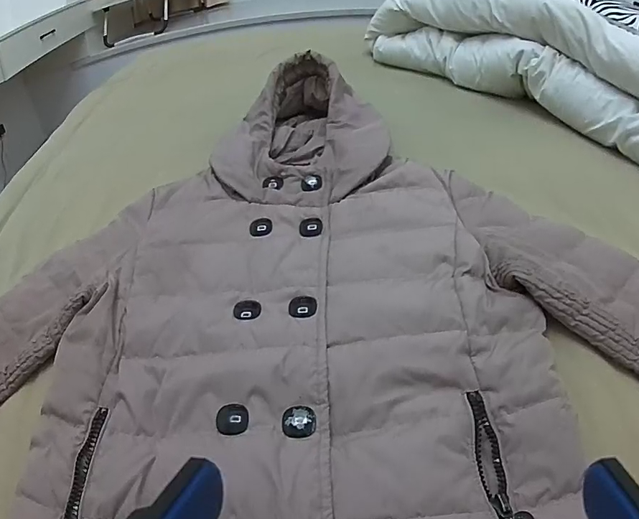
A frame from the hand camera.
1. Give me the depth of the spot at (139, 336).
Its depth is about 395 millimeters.
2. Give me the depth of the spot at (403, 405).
Its depth is about 310 millimeters.
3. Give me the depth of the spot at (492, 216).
Its depth is about 479 millimeters.
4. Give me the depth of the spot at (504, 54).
Its depth is about 811 millimeters.
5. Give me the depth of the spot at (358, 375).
Its depth is about 335 millimeters.
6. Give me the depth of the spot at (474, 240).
Its depth is about 437 millimeters.
